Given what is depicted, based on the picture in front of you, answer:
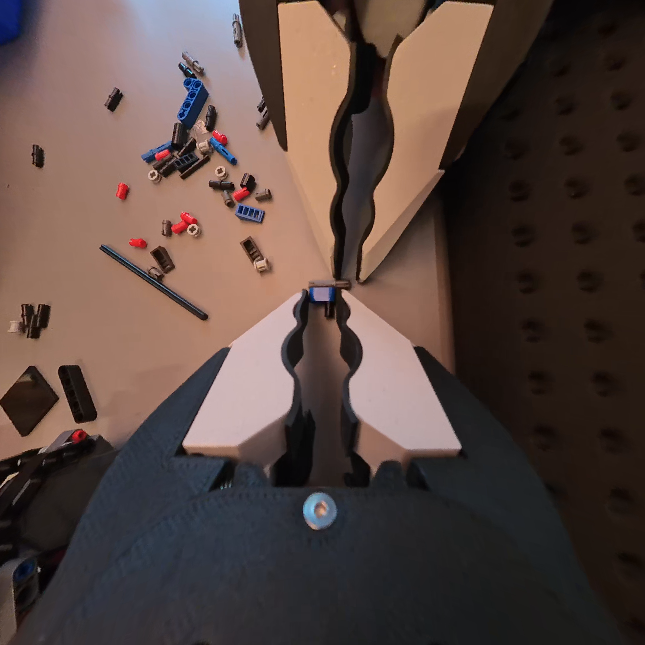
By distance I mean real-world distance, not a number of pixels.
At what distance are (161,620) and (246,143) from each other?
21.7cm

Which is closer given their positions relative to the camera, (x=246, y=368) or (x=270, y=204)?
(x=246, y=368)

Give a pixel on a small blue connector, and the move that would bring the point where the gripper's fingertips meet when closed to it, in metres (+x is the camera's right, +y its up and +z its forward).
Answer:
(321,295), offset (-0.001, 0.000, -0.003)

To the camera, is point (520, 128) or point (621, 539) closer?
point (621, 539)

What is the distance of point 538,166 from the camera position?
0.13 meters

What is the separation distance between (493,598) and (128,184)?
264 mm

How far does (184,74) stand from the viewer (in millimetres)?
195

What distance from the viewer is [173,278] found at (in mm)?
176

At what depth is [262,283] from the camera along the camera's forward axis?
165mm

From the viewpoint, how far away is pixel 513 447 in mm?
63

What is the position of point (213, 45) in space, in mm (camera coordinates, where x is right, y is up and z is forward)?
(-79, 203, 198)

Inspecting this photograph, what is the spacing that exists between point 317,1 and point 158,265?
15.2cm

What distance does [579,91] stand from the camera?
130 millimetres

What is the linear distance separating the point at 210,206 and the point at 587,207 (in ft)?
0.67

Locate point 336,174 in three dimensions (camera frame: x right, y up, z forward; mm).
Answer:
(6, 61, 112)

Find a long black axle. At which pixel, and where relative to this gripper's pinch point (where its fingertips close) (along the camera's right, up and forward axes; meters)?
(153,283), offset (-0.107, 0.010, 0.020)

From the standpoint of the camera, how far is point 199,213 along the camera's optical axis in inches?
7.07

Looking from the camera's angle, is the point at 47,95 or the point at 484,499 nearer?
the point at 484,499

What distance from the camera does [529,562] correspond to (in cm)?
4.3
